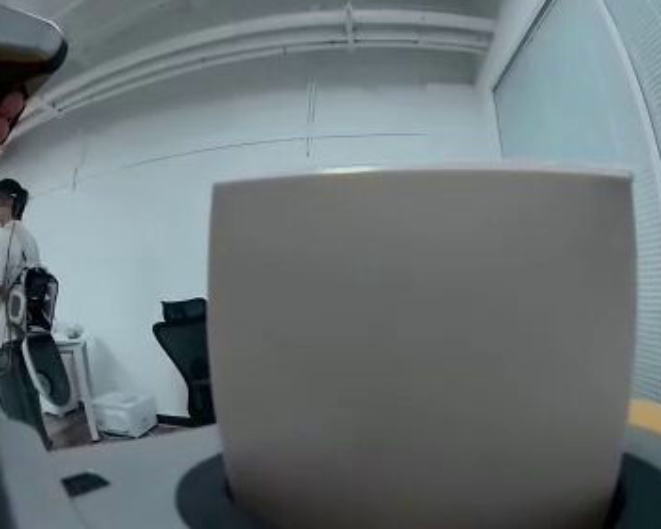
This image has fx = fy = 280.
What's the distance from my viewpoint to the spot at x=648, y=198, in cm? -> 51.6 cm.
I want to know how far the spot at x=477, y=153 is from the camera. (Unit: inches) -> 73.8 in.
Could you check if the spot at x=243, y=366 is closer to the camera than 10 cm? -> Yes.
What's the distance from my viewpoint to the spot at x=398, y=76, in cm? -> 211.2 cm.
